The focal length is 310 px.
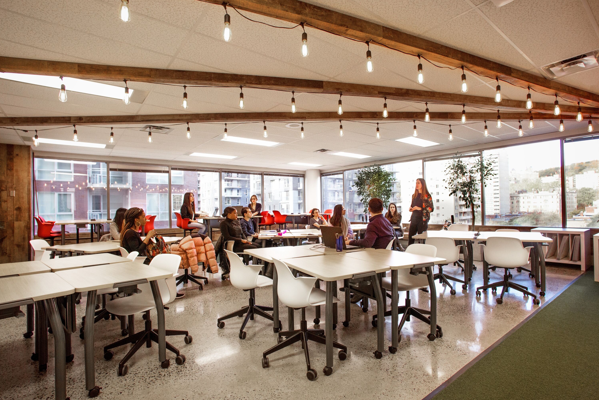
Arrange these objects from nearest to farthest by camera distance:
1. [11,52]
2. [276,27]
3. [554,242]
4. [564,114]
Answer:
[276,27], [11,52], [564,114], [554,242]

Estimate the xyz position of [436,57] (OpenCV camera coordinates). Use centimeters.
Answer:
(138, -142, 307)

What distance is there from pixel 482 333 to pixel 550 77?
3.25 meters

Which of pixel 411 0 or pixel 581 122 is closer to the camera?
pixel 411 0

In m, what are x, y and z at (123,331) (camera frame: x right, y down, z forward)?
(-1.96, 1.48, 3.54)

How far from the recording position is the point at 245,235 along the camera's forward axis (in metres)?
5.68

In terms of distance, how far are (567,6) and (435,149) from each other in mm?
7025

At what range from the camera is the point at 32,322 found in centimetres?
366

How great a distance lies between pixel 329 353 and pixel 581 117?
510 centimetres

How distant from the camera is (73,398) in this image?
236 centimetres

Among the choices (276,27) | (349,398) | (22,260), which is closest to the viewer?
(349,398)

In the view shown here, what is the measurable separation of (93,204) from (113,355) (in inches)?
340

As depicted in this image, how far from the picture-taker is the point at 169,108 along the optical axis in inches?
207

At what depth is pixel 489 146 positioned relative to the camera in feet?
26.9

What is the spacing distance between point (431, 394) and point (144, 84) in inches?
182

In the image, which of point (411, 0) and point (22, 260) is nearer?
point (411, 0)

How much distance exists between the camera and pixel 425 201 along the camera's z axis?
6.26 m

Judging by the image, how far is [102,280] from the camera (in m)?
2.61

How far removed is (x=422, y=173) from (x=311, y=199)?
211 inches

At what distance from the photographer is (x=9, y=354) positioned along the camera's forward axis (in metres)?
3.12

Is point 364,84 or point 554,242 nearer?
point 364,84

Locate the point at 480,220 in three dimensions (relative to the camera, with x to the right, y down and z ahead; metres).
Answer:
(5.00, 0.58, 8.38)

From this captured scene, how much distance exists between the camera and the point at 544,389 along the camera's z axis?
225 centimetres
